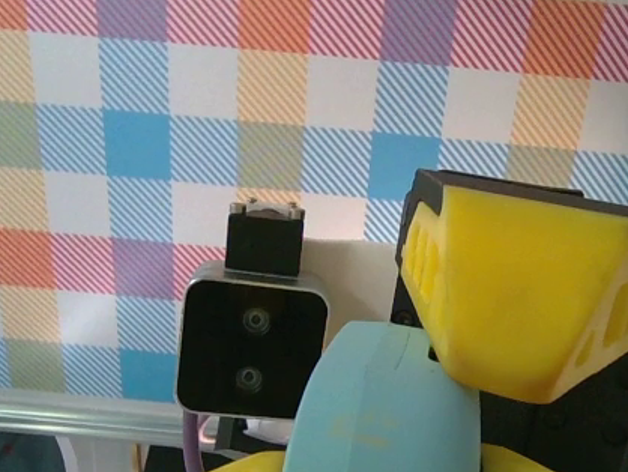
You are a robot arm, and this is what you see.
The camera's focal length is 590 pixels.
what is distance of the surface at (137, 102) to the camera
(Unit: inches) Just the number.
31
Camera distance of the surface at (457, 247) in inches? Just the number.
3
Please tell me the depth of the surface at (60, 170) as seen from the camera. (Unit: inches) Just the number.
32
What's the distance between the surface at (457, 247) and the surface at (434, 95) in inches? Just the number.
27
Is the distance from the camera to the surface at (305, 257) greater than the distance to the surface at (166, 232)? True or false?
False.
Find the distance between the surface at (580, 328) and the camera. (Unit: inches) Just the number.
3
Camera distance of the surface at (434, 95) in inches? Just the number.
29
